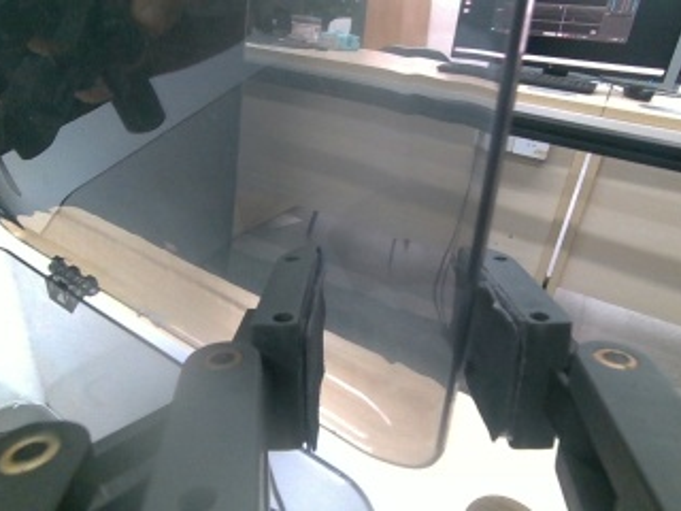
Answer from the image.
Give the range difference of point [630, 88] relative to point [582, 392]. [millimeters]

1171 mm

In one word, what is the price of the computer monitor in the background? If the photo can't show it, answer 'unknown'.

Unknown

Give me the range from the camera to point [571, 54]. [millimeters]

1335 mm

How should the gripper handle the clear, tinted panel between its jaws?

Close the jaws gently on its edge and avoid bending or scratching it.

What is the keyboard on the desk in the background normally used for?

Typing on a computer

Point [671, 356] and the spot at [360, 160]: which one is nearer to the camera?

The spot at [360, 160]

